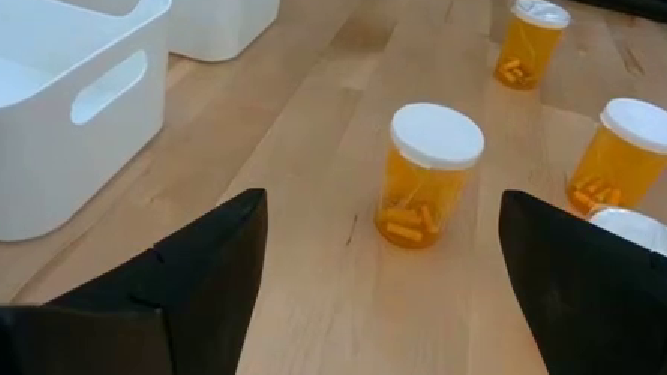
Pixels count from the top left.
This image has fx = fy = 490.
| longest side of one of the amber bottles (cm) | 8 |
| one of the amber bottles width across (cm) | 4 |
